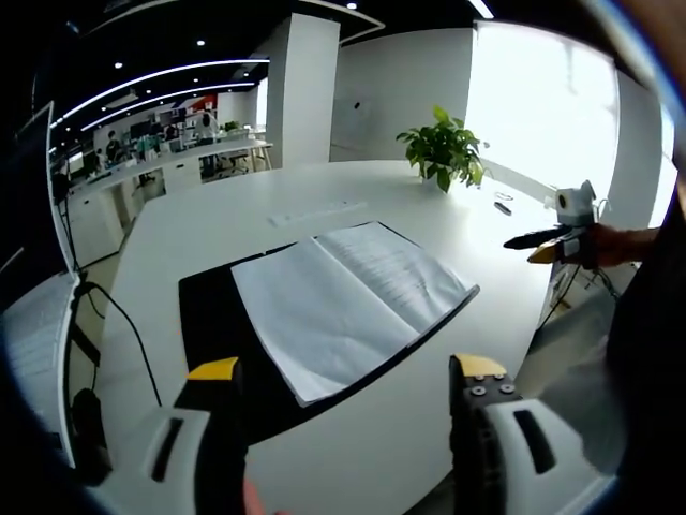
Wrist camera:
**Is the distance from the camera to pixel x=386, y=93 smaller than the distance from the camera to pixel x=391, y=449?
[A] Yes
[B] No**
B

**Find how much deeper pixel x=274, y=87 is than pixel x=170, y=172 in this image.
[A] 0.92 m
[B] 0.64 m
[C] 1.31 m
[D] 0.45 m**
B

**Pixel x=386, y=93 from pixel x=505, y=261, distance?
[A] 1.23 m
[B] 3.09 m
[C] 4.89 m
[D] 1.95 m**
B

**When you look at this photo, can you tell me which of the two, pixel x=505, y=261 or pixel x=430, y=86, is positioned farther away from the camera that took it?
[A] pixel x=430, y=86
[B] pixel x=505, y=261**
A

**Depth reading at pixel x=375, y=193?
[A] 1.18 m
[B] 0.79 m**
B

